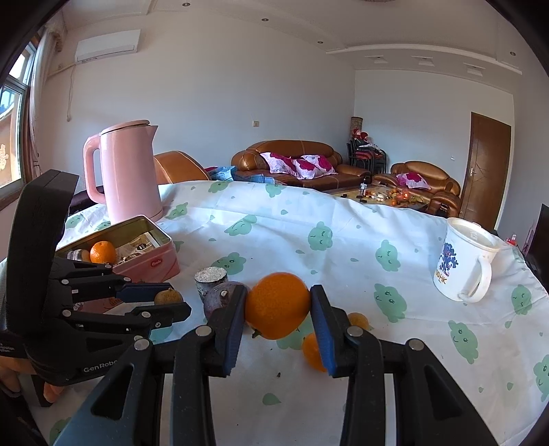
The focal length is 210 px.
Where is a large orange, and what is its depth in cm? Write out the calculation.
Position in the image: (279, 302)
Edges: (254, 328), (302, 280)
Size in the image = sqrt((302 - 254)^2 + (328 - 280)^2) = 68 px
Physical size: about 3.7 cm
Distance from the camera = focal length * physical size / size in the image = 210 * 3.7 / 68 = 11.4 cm
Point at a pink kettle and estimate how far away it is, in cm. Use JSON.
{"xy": [124, 144], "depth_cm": 30.4}
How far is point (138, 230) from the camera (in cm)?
32.7
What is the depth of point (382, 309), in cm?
21.0
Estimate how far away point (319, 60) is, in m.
2.82
